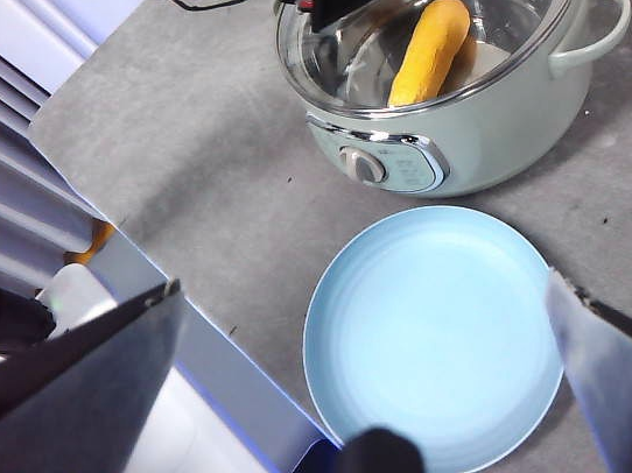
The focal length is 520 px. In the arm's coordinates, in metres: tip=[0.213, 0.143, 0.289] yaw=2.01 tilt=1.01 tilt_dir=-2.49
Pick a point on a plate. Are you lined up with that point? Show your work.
Plate: pixel (434, 336)
Where the gripper would land if it went straight down: (495, 454)
Offset right in the picture ~ -0.038 m
Offset up in the picture ~ 0.084 m
Picture right, in the arm's axes = (cos(yaw), sin(yaw)) = (cos(2.01), sin(2.01)) = (-0.425, 0.905)
Picture up, in the arm's axes = (-sin(yaw), cos(yaw)) = (-0.905, -0.425)
Move = offset right * picture right + offset up * picture up = -0.038 * (-0.425, 0.905) + 0.084 * (-0.905, -0.425) = (-0.060, -0.070) m
New position = tip + move = (0.213, 0.143) + (-0.060, -0.070) = (0.153, 0.073) m
Length of the move = sqrt((-0.060)**2 + (-0.070)**2) = 0.092 m
Lined up (within 0.02 m)? 0.092 >= 0.02, so no
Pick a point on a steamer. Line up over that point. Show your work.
Steamer: pixel (478, 135)
Where the gripper would land if it went straight down: (495, 454)
Offset right in the picture ~ 0.022 m (measured in the arm's xy plane; from this camera angle, the point appears left of the landing spot)
Offset up in the picture ~ 0.190 m
Picture right, in the arm's axes = (cos(yaw), sin(yaw)) = (cos(2.01), sin(2.01)) = (-0.425, 0.905)
Picture up, in the arm's axes = (-sin(yaw), cos(yaw)) = (-0.905, -0.425)
Move = offset right * picture right + offset up * picture up = 0.022 * (-0.425, 0.905) + 0.190 * (-0.905, -0.425) = (-0.181, -0.061) m
New position = tip + move = (0.213, 0.143) + (-0.181, -0.061) = (0.032, 0.082) m
Length of the move = sqrt((-0.181)**2 + (-0.061)**2) = 0.191 m
Lined up to begin with (within 0.02 m)? 0.191 >= 0.02, so no
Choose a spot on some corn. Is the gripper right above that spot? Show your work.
Corn: pixel (429, 51)
Where the gripper would land if it went straight down: (495, 454)
Offset right in the picture ~ -0.008 m
Offset up in the picture ~ 0.292 m
Picture right, in the arm's axes = (cos(yaw), sin(yaw)) = (cos(2.01), sin(2.01)) = (-0.425, 0.905)
Picture up, in the arm's axes = (-sin(yaw), cos(yaw)) = (-0.905, -0.425)
Move = offset right * picture right + offset up * picture up = -0.008 * (-0.425, 0.905) + 0.292 * (-0.905, -0.425) = (-0.261, -0.131) m
New position = tip + move = (0.213, 0.143) + (-0.261, -0.131) = (-0.048, 0.012) m
Length of the move = sqrt((-0.261)**2 + (-0.131)**2) = 0.292 m
Lined up (within 0.02 m)? 0.292 >= 0.02, so no
